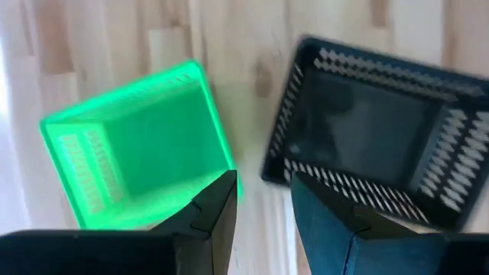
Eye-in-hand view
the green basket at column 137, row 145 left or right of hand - left
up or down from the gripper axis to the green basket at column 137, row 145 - down
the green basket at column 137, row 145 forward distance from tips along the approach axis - 14.4 centimeters
